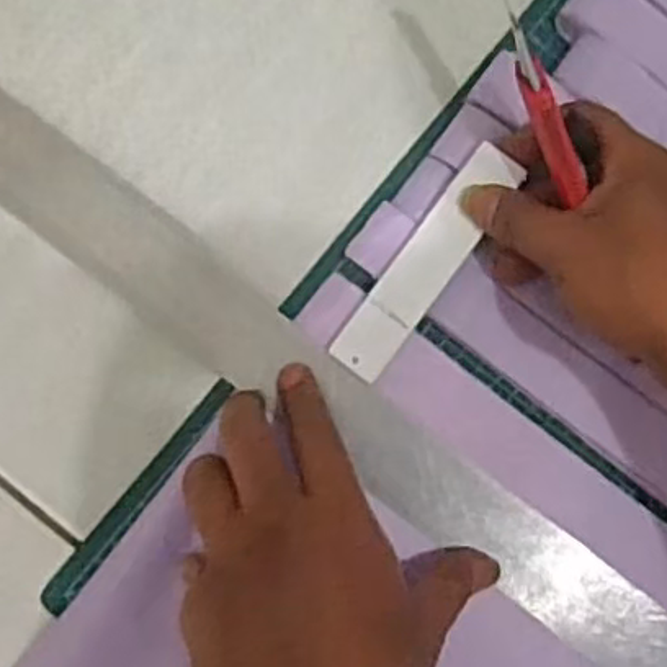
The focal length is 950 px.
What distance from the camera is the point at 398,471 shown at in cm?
42.4

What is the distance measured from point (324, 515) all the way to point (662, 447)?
0.519 ft

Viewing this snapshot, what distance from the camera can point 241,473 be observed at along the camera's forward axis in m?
0.375

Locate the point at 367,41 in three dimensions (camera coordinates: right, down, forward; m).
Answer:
(0.016, -0.140, 0.445)

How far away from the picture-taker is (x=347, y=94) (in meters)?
0.446

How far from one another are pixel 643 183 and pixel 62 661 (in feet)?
1.031

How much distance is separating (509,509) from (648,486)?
0.063 meters

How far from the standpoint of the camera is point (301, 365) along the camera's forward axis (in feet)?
1.402

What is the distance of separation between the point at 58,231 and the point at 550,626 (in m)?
0.280

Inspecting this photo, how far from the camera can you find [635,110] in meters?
0.421

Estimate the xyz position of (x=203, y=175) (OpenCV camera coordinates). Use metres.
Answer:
(-0.060, -0.075, 0.448)

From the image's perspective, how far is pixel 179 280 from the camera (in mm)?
435

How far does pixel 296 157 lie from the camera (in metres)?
0.447

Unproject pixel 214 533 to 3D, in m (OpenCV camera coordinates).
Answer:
(-0.043, 0.073, 0.368)

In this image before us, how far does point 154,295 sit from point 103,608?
0.136 metres

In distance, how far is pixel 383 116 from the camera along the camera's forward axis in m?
0.444

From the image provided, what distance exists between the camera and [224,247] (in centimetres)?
44.5
